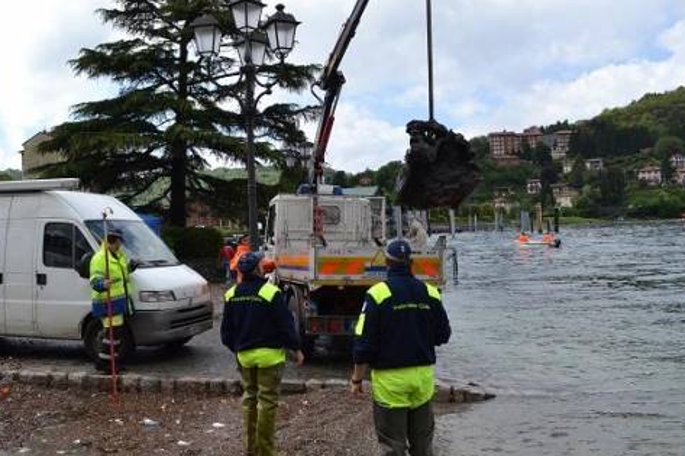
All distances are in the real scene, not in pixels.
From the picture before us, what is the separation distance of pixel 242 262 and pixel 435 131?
143 inches

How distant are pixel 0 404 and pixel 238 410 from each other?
2612 mm

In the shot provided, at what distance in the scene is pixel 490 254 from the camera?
6387 centimetres

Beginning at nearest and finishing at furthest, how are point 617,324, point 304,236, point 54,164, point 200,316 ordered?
1. point 200,316
2. point 304,236
3. point 617,324
4. point 54,164

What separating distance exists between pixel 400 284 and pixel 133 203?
932 inches

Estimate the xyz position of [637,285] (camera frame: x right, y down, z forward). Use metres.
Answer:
(11.58, 2.27, 29.29)

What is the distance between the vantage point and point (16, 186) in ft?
34.0

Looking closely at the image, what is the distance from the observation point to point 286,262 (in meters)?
11.3

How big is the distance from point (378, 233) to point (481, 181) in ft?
15.3

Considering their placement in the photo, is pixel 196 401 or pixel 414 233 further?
pixel 414 233

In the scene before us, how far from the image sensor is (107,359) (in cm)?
891

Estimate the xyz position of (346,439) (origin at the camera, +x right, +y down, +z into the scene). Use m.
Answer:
(0.04, 1.96, 6.79)

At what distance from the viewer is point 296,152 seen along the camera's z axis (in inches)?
961

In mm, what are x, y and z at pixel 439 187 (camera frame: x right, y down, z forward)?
(1158, -487, 8790)

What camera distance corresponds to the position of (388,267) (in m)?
4.98

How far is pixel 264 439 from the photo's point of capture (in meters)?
5.91

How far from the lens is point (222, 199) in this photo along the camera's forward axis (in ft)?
89.8

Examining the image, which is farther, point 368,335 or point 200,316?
point 200,316

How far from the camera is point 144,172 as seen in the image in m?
26.7

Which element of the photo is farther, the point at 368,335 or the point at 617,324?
the point at 617,324

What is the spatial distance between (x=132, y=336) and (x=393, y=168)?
666 centimetres

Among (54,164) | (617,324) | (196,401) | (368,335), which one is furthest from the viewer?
(54,164)

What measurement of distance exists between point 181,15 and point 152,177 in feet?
19.7
